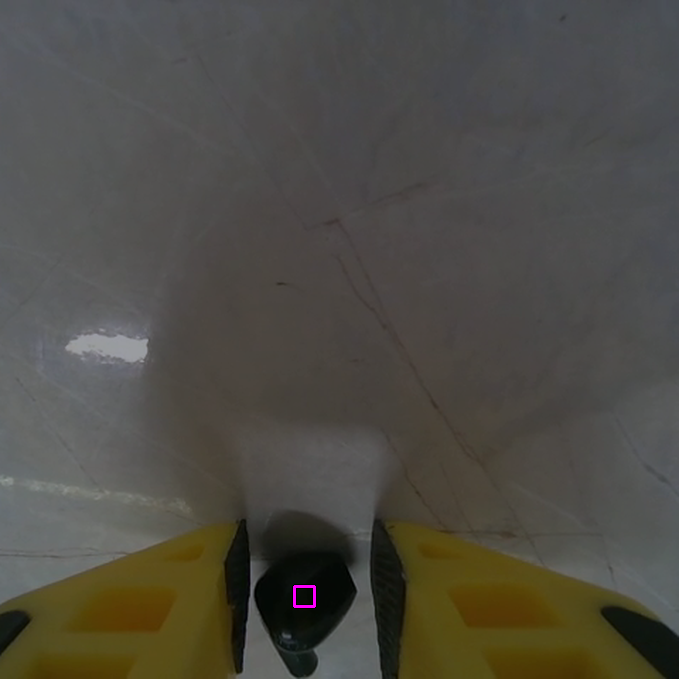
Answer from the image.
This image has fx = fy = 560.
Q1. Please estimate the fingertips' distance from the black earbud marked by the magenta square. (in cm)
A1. 0.7

